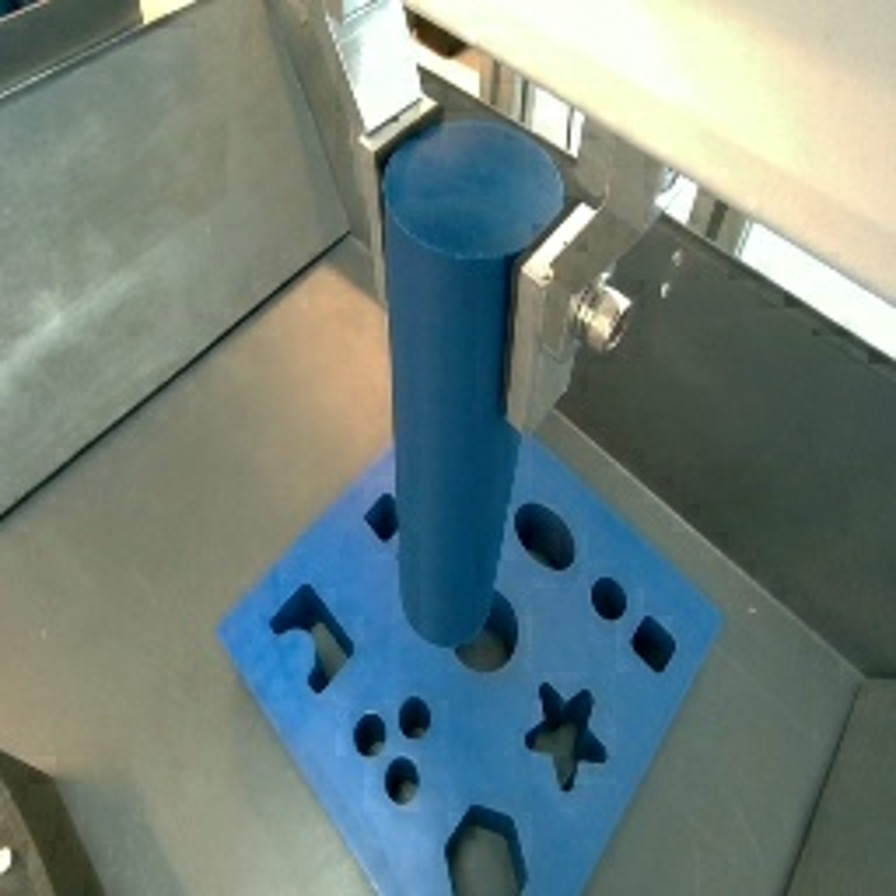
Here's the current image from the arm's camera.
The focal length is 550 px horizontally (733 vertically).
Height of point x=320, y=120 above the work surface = 0.077 m
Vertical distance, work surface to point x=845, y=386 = 0.132 m
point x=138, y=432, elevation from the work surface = 0.000 m
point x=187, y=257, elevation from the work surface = 0.047 m
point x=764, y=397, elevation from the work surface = 0.103 m
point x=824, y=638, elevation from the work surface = 0.000 m
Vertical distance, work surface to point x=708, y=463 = 0.046 m
